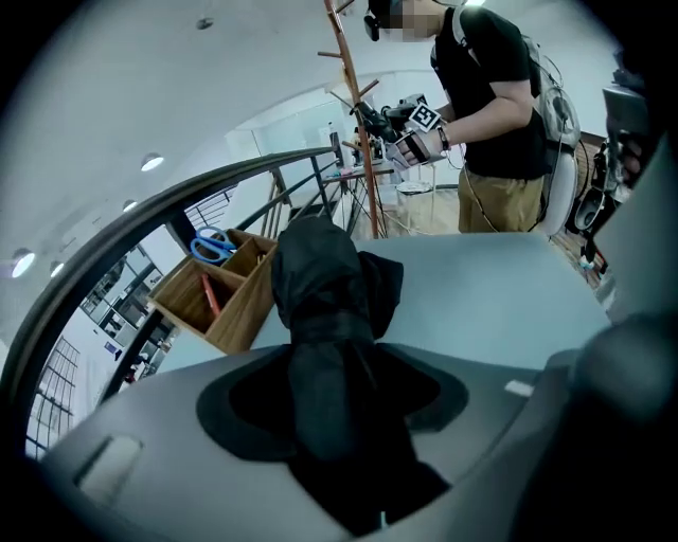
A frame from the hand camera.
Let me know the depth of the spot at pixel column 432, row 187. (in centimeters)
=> Estimated at 154.7 centimeters.
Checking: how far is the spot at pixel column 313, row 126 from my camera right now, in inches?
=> 139.9 inches from the camera.
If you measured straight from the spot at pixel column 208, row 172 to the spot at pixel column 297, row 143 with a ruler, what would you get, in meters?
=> Straight line: 4.799 meters.
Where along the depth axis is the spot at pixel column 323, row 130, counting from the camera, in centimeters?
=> Looks like 362.7 centimeters.
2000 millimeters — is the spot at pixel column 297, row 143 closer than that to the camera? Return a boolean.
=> false
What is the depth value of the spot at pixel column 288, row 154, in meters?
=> Approximately 0.916 meters.
